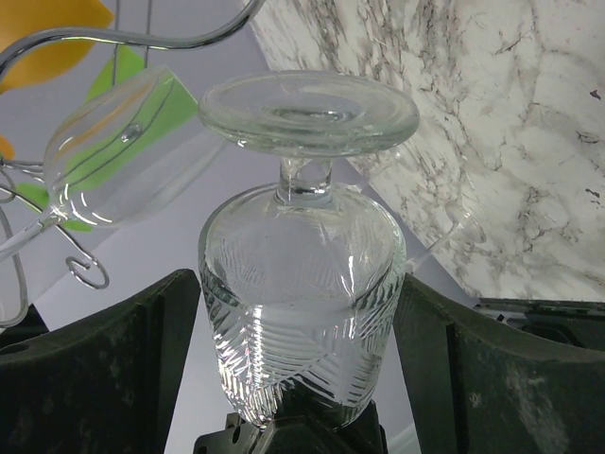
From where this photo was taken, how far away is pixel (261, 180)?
About 974 mm from the camera.

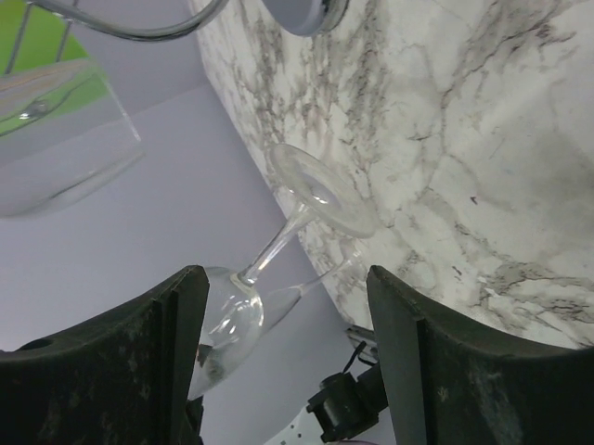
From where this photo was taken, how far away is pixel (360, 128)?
About 313 mm from the camera.

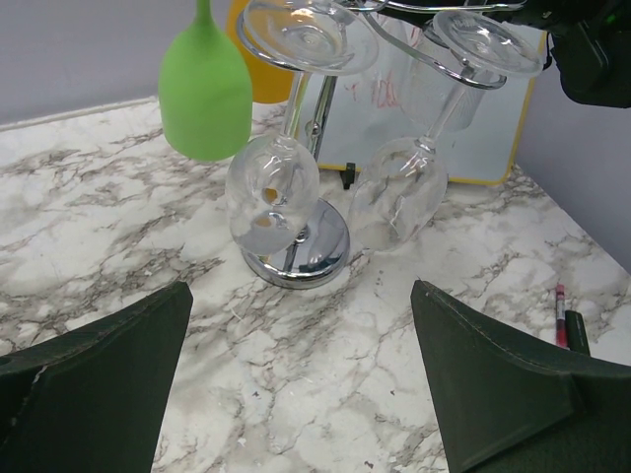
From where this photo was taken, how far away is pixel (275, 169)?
About 271 mm from the camera.

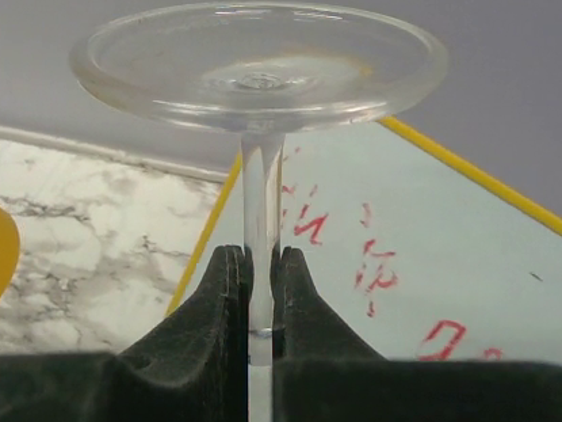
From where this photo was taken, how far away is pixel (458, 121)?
About 451 mm from the camera.

